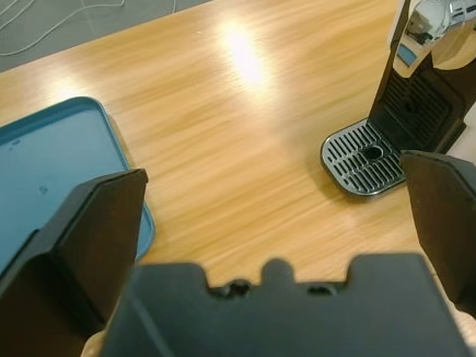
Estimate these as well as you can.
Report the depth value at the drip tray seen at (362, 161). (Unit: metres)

0.337

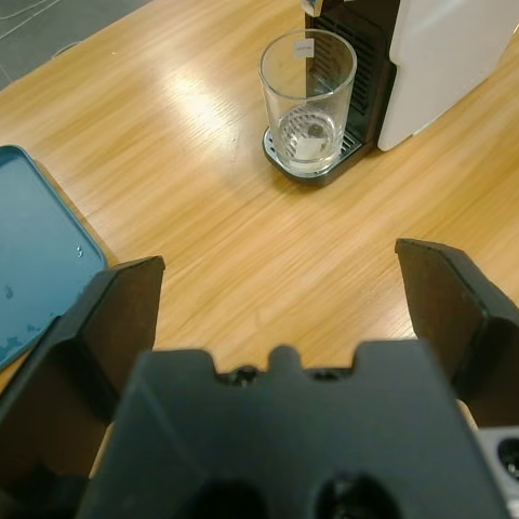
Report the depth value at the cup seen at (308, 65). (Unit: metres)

0.271

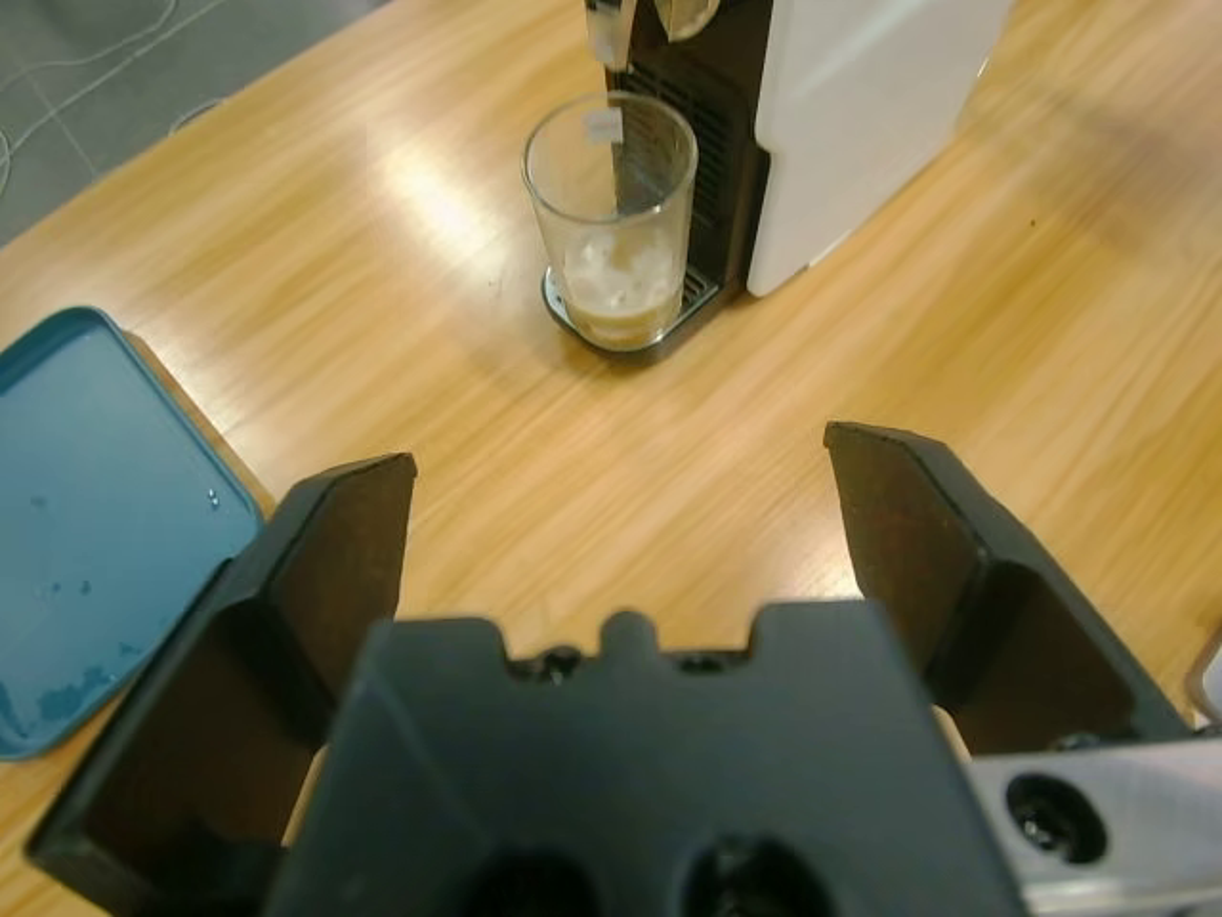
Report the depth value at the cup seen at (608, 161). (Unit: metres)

0.269

